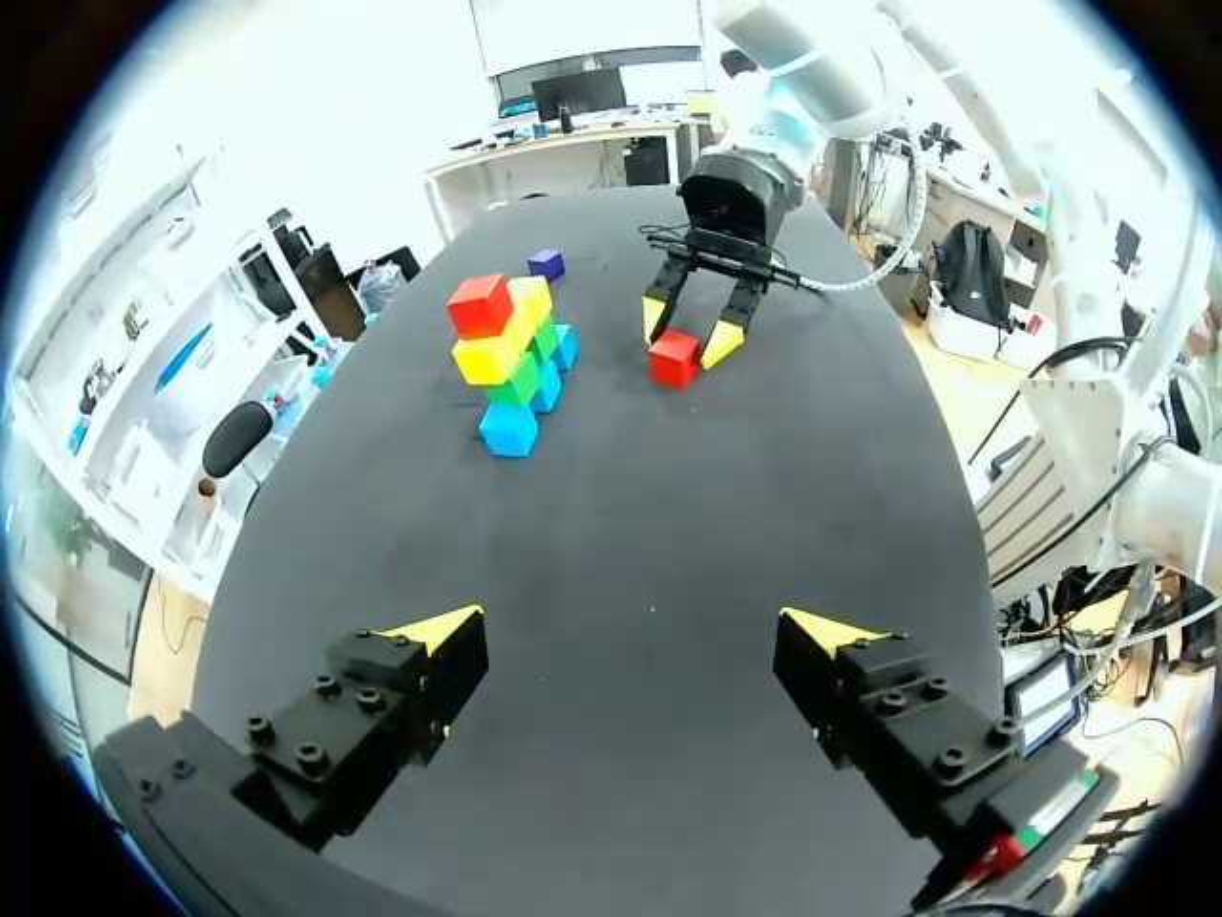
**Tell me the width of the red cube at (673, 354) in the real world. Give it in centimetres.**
Close to 3.7cm.

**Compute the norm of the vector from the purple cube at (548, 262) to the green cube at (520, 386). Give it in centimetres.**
Around 25.0cm, point to point.

